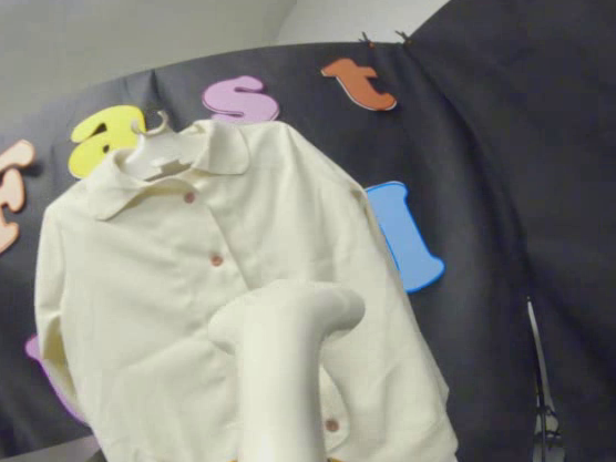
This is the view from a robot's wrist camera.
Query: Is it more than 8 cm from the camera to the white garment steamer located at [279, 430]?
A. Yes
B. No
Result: A
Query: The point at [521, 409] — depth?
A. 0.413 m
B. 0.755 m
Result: B
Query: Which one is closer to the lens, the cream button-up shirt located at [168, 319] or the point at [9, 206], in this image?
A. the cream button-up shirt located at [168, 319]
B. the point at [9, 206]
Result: A
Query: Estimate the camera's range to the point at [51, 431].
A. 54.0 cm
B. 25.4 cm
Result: A
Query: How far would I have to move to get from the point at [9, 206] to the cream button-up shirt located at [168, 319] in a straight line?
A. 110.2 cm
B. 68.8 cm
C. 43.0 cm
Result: B
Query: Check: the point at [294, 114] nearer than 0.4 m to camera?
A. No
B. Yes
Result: A
